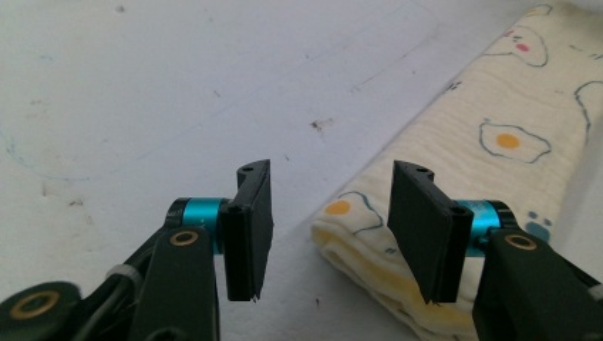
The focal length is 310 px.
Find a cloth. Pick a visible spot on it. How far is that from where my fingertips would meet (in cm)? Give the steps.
Where the fingertips would meet: pixel (327, 191), depth ≈ 11.4 cm
Cloth: pixel (499, 135), depth ≈ 15.2 cm
Forward = object depth − fingertip depth = 15.2 − 11.4 = 3.8 cm
Right of the fingertips ≈ 8.8 cm
Down from the fingertips ≈ -2.5 cm
Total distance = √(forward² + right² + down²) = √(3.8² + 8.8² + (-2.5)²) = 9.9 cm
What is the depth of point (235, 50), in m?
0.194
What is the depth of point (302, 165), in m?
0.151
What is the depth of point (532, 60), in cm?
19.4
